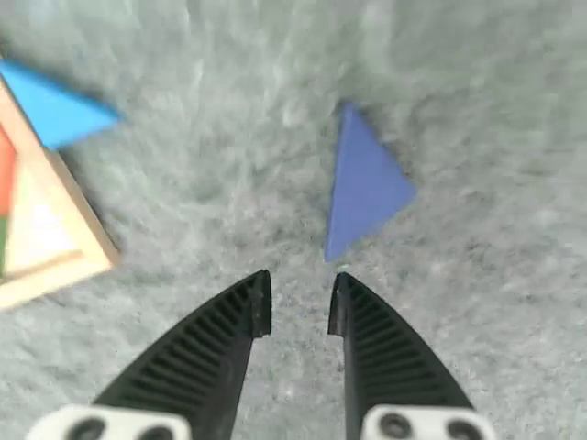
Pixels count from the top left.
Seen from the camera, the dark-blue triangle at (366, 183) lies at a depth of 17 centimeters.
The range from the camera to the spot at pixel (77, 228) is 18 centimeters.
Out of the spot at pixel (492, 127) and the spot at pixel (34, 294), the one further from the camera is the spot at pixel (34, 294).
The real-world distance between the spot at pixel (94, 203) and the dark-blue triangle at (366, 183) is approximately 12 centimeters.
